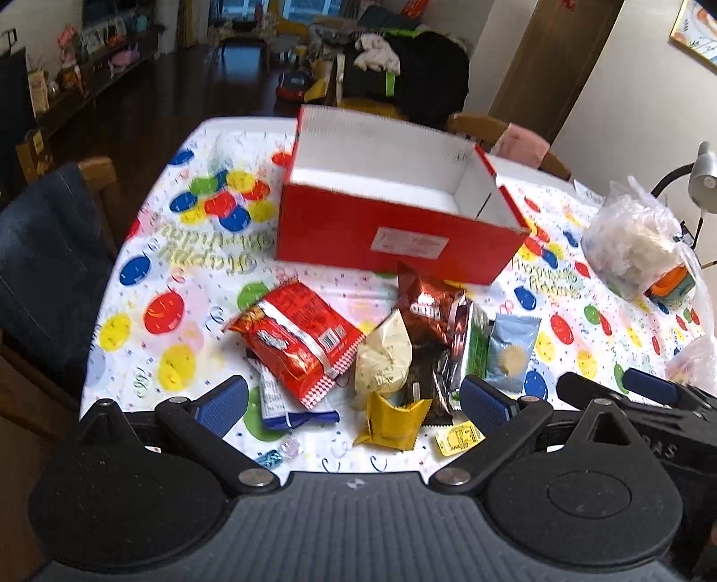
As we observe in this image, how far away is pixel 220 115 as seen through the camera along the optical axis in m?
2.006

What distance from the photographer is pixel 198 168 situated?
17.77 inches

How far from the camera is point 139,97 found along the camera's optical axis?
2069 mm

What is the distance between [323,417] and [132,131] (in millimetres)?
2443

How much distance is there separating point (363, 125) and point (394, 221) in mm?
215

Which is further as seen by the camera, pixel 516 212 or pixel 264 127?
pixel 264 127

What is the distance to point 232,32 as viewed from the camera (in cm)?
228.8

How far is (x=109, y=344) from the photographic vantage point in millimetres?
266

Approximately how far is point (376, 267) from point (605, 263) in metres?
0.480

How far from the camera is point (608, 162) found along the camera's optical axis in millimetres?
919

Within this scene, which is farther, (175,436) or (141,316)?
(141,316)

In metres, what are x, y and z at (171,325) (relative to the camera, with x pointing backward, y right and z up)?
(-0.297, -0.181, -0.027)

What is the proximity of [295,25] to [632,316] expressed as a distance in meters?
4.668

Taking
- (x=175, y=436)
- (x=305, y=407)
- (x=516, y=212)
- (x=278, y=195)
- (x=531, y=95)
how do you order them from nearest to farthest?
1. (x=175, y=436)
2. (x=305, y=407)
3. (x=516, y=212)
4. (x=278, y=195)
5. (x=531, y=95)

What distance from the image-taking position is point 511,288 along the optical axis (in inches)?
17.37

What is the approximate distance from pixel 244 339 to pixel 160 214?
225mm

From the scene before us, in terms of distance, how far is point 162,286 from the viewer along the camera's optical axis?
12.61 inches

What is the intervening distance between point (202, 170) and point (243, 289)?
24.3 cm

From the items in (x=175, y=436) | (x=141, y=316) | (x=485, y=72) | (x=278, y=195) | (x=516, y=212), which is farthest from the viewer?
(x=485, y=72)

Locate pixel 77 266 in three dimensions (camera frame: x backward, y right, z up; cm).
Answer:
(-40.2, -44.7, 5.2)

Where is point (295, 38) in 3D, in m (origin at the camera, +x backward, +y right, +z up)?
(-3.350, -0.764, 3.385)

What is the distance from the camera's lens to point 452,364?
11.85 inches

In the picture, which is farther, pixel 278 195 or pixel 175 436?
pixel 278 195
